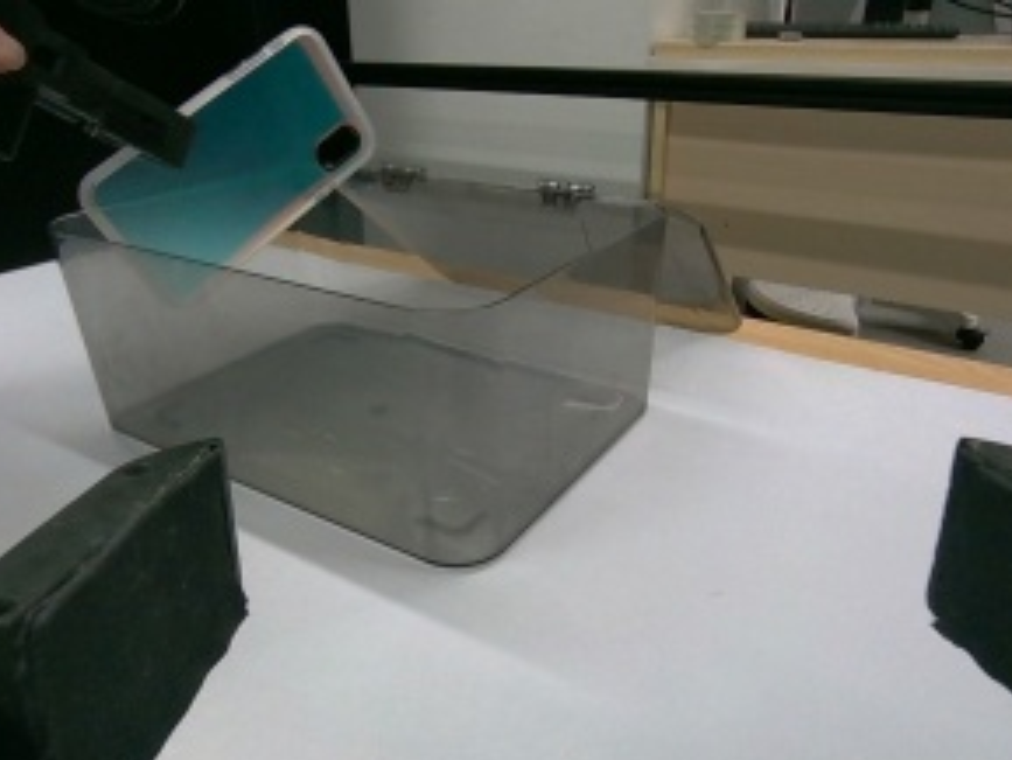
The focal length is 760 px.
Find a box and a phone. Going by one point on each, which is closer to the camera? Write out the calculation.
Box: at (407, 362), depth ≈ 23.6 cm
Phone: at (285, 131), depth ≈ 37.7 cm
Comparison: 23.6 < 37.7
Closer: box
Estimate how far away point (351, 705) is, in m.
0.219
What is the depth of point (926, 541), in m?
0.285
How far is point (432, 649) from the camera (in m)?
0.238
